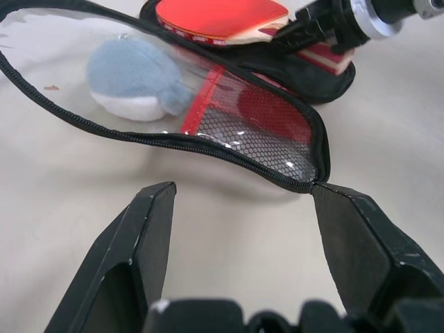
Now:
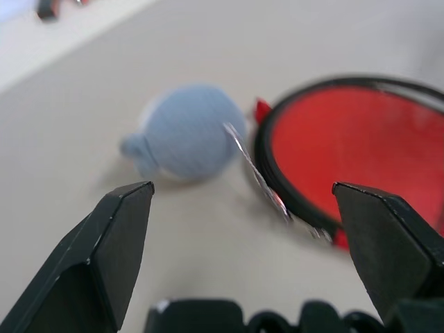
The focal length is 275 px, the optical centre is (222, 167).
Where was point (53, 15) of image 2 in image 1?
out of view
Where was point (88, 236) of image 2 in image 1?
on the gripper
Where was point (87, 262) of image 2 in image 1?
on the gripper
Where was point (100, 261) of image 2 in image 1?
on the gripper
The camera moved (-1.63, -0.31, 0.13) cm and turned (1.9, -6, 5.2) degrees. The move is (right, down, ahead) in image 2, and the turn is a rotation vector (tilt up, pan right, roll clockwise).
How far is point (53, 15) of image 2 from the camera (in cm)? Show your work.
In image 1: out of view, so can't triangulate
Depth by eye ≈ 44.0 cm
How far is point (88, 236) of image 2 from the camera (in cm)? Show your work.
In image 1: it moves with the camera, so can't triangulate
Depth by eye ≈ 6.3 cm
